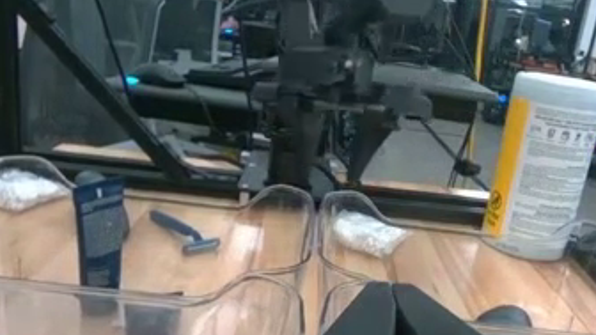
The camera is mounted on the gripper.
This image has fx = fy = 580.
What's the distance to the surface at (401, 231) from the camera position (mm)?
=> about 672 millimeters
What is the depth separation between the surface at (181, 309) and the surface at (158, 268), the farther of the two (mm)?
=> about 227 millimeters
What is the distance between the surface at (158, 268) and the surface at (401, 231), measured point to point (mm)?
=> about 282 millimeters
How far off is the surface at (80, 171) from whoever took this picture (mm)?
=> about 775 millimeters
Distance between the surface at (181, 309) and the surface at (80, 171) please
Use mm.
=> about 503 millimeters
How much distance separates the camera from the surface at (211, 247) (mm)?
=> about 605 millimeters
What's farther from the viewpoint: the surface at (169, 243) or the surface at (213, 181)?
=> the surface at (213, 181)
